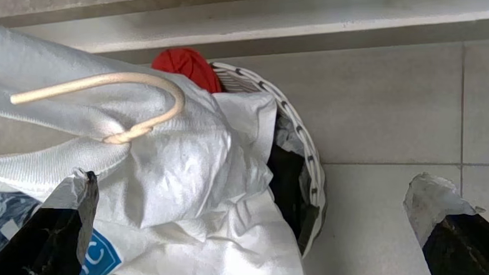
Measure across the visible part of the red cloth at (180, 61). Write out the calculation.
Actual span ≈ 8.2 cm
Endpoints: (160, 53), (218, 78)
Span in pixels = √((218 - 160)² + (78 - 53)²) = 63 px
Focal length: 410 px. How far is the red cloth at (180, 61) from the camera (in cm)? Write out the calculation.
Depth = focal length · actual span / span in pixels = 410 · 8.2 / 63 = 53.4 cm
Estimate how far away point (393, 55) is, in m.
0.771
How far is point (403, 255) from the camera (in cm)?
74.8
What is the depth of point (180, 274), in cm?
42.6
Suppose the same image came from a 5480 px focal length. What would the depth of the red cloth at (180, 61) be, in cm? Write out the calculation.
Depth = focal length · actual span / span in pixels = 5480 · 8.2 / 63 = 713.3 cm
